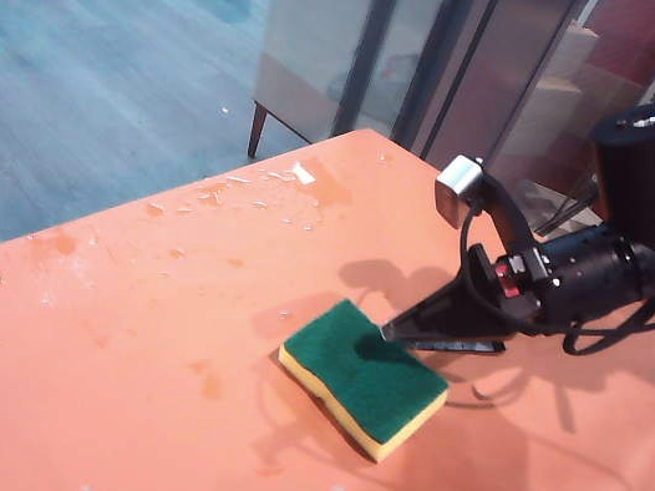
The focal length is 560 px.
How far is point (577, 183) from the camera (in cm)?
208.4
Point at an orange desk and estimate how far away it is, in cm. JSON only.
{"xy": [107, 401], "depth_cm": 37.6}
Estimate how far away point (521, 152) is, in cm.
190.1
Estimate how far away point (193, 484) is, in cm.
34.8
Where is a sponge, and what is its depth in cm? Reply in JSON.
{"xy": [364, 378], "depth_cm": 39.9}
